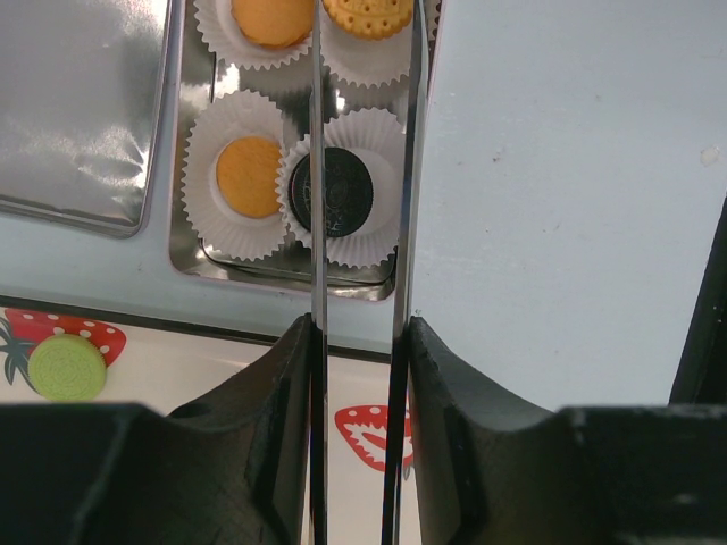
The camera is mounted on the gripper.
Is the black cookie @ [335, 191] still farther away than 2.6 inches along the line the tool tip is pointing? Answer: yes
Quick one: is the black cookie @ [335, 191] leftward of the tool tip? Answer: yes
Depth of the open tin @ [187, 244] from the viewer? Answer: 8.8 inches
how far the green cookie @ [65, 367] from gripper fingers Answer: 8.5 inches
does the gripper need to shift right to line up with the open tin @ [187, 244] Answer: no
